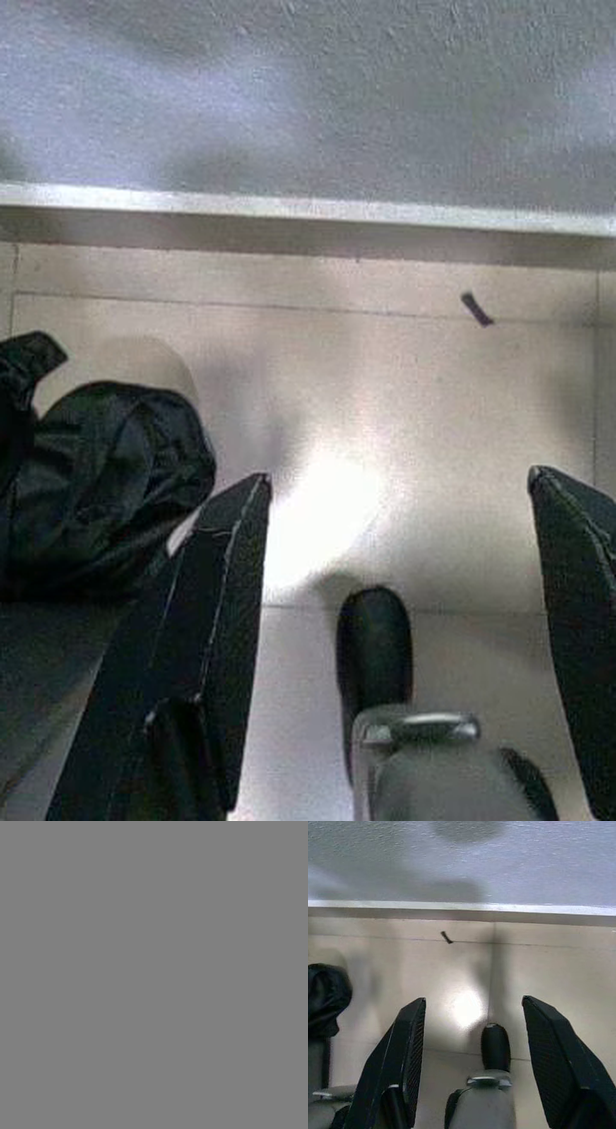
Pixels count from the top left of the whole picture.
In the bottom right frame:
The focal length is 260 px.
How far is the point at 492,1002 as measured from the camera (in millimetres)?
673

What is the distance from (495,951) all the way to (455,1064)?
1.008 ft

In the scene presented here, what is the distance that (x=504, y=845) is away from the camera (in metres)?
0.335

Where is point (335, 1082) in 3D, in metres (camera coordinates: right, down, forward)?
(-0.350, 0.296, 0.698)

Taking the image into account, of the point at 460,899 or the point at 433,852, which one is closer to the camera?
the point at 433,852

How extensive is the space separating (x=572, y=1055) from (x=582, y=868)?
0.389 m

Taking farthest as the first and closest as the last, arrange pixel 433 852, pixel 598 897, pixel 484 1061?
1. pixel 484 1061
2. pixel 598 897
3. pixel 433 852

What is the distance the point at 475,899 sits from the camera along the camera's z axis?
0.539 metres

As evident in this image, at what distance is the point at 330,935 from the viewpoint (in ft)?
2.350

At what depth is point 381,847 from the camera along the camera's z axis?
349 millimetres

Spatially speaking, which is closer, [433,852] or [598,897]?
[433,852]

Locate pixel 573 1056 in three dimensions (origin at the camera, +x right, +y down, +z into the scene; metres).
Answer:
(0.032, 0.023, 0.077)

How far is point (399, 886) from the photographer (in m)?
0.490

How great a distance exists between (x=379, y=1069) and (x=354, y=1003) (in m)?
0.690

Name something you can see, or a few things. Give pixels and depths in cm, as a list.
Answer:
- small dark scrap (445, 937): 68.7 cm

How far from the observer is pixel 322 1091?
40.7 cm

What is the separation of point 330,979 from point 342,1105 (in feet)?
1.273

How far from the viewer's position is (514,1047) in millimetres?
665
